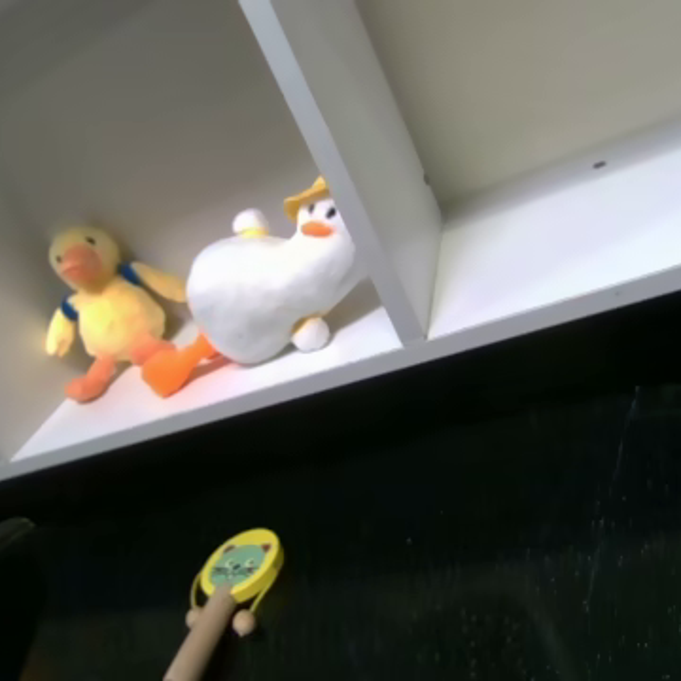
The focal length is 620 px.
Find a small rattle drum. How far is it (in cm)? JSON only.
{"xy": [237, 577], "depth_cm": 34.2}
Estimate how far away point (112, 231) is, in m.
0.49
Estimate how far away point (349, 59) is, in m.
0.34
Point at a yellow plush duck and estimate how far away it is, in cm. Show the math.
Location: (110, 309)
Edges: (55, 313), (162, 318)
Size in the image = √((162 − 55)² + (318 − 313)²) = 107 px
Actual size ≈ 8.4 cm
Depth = focal length × actual size ÷ size in the image = 620 × 8.4 ÷ 107 = 48.7 cm
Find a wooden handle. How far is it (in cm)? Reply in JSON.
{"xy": [203, 636], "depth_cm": 31.4}
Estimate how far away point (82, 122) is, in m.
0.45
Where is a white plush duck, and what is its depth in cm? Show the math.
Location: (265, 284)
Edges: (218, 242), (270, 358)
Size in the image = √((270 − 218)² + (358 − 242)²) = 127 px
Actual size ≈ 7.4 cm
Depth = focal length × actual size ÷ size in the image = 620 × 7.4 ÷ 127 = 36.1 cm
